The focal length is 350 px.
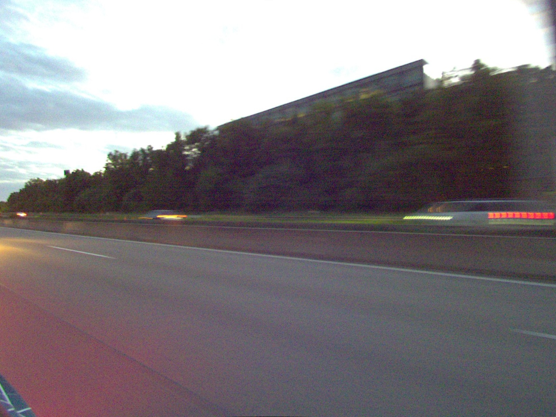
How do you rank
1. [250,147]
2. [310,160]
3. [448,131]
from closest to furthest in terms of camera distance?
1. [448,131]
2. [310,160]
3. [250,147]

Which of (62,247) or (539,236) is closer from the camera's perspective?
(539,236)

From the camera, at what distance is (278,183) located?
46.5 metres

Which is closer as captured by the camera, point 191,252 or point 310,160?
point 191,252

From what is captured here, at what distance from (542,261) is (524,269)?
0.37 metres

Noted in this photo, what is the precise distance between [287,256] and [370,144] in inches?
1424

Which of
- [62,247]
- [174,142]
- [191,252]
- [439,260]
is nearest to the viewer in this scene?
[439,260]

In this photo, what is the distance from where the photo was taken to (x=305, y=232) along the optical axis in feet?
37.5

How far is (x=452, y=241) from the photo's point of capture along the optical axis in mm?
8648

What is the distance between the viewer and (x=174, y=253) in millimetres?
12659

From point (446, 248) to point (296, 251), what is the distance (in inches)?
181

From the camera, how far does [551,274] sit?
23.8 feet

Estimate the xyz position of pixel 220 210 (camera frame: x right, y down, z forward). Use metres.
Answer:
(-9.07, 0.28, 53.96)

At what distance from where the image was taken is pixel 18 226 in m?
35.2

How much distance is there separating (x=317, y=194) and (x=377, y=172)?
8.89m

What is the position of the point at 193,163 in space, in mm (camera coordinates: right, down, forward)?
(-16019, -8172, 64782)

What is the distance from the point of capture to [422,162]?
34857 mm

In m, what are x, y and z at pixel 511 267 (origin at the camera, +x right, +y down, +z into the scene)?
(5.11, 1.26, 7.73)

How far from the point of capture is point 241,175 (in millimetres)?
57976

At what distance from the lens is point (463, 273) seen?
8120 mm

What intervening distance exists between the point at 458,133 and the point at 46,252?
36.5 meters

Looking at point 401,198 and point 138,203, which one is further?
point 138,203

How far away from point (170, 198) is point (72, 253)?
47.7 m
